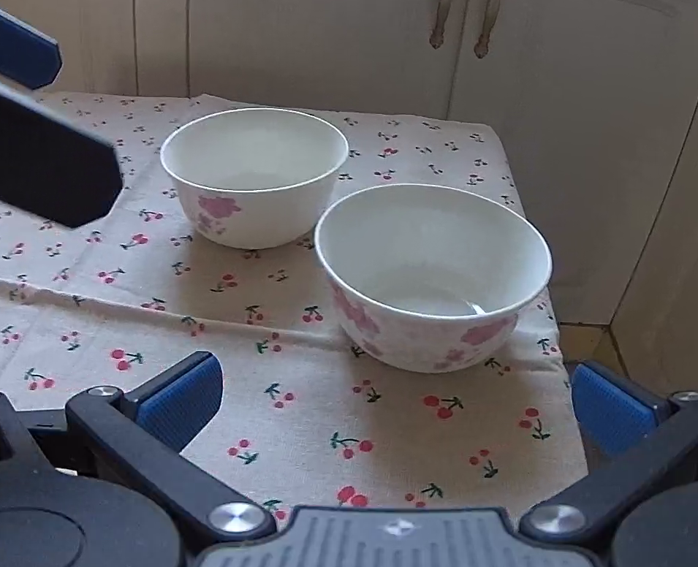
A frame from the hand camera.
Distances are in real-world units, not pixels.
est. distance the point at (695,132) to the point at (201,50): 75 cm
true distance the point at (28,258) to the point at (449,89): 59 cm
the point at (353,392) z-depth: 24 cm
